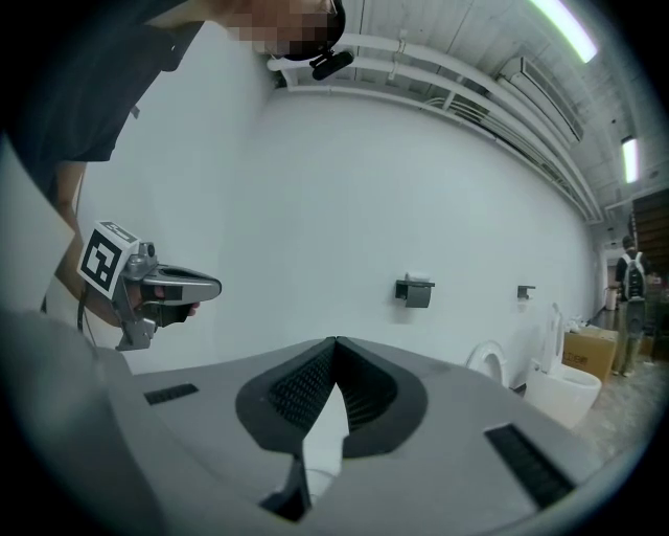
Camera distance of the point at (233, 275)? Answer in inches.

33.0

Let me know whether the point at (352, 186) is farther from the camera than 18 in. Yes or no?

yes

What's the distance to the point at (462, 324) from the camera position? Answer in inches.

32.6

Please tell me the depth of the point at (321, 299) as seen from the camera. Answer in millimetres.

839

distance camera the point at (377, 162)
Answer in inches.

36.5

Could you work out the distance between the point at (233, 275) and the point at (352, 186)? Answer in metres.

0.903

